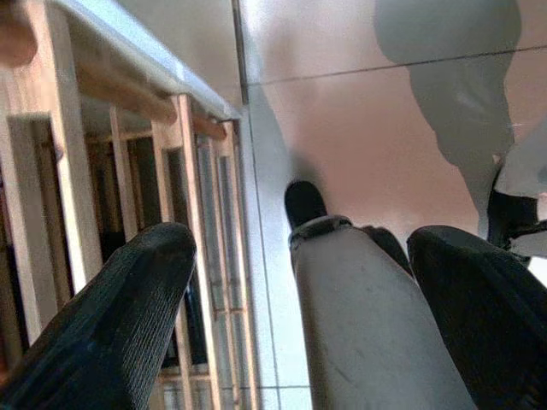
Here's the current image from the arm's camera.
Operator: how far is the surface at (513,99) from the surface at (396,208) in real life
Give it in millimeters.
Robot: 266 mm
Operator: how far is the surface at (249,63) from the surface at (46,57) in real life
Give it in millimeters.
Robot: 486 mm
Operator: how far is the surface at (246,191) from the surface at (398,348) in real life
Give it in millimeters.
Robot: 532 mm
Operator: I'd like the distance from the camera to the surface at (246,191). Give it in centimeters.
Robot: 63.9 cm
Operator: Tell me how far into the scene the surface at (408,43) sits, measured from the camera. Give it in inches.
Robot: 22.4 in
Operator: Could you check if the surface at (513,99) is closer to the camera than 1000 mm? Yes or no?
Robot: yes
